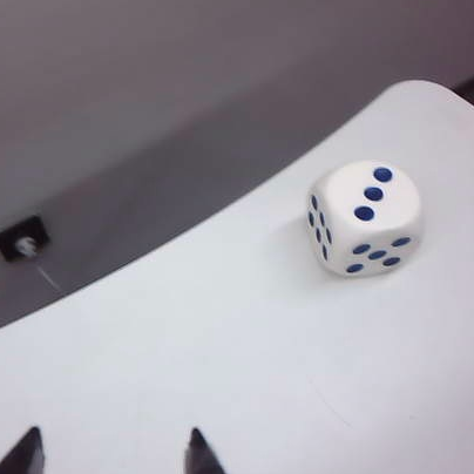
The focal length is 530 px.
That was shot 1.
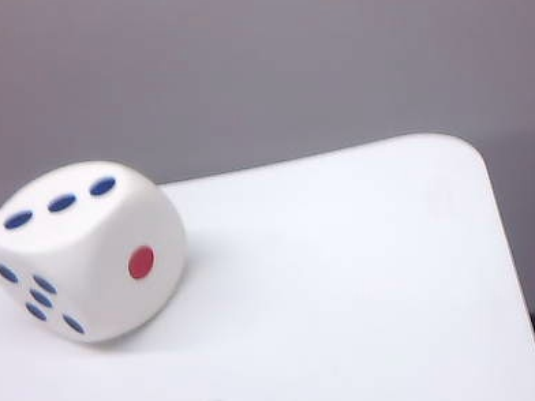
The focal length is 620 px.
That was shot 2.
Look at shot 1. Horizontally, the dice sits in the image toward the right.
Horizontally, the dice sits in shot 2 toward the left.
